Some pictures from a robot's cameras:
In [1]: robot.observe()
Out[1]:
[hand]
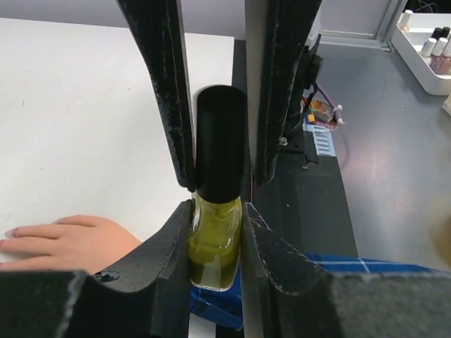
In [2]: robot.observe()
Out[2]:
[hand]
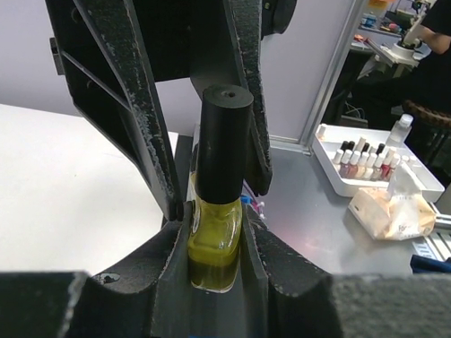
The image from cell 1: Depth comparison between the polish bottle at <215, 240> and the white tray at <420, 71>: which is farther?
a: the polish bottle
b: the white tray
b
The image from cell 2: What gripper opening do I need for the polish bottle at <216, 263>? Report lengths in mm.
15 mm.
